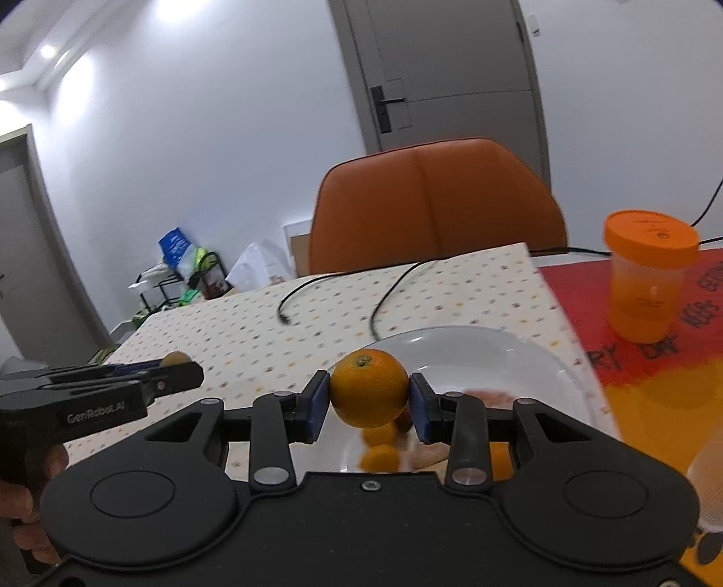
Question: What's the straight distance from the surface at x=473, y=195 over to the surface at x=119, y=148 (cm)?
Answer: It comes to 223.6 centimeters.

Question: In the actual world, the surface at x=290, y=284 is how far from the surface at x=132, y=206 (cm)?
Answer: Close to 202.8 centimeters.

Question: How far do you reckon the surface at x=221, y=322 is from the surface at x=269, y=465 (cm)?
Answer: Straight line: 46.8 centimeters.

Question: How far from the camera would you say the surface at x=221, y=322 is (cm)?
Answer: It's 48.0 centimeters away.

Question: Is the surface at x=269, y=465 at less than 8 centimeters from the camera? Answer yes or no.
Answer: yes

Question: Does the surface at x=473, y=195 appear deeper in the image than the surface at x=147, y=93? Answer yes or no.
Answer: no

